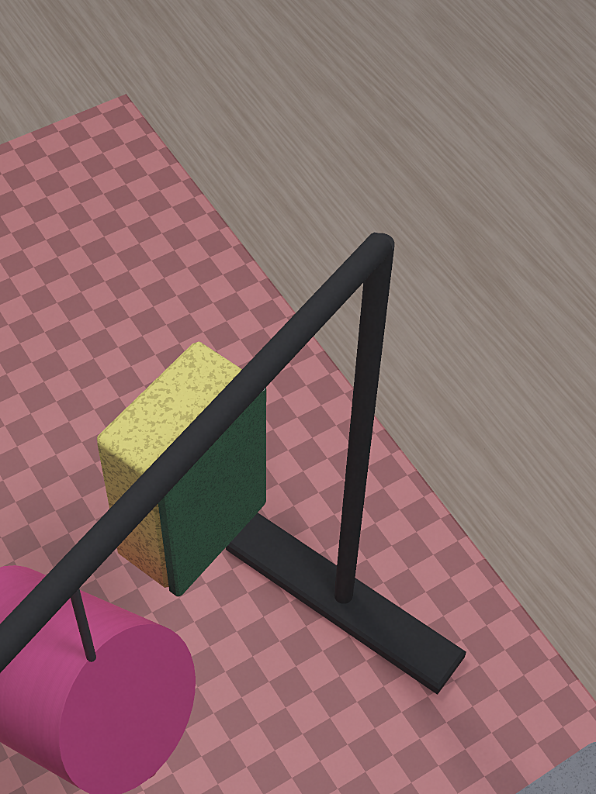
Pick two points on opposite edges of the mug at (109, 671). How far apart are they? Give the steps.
Physical size ~ 7.0 cm
Edges: (52, 771), (142, 617)
Apparent size = sqrt((142 - 52)**2 + (771 - 617)**2) = 178 px
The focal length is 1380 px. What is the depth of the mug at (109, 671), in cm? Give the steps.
Depth = focal length * physical size / apparent size = 1380 * 7.0 / 178 = 54.3 cm
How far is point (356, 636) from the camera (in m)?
0.837
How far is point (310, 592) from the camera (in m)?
0.846
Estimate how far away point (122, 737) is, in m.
0.564
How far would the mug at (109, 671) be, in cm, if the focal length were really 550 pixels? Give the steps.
Depth = focal length * physical size / apparent size = 550 * 7.0 / 178 = 21.6 cm
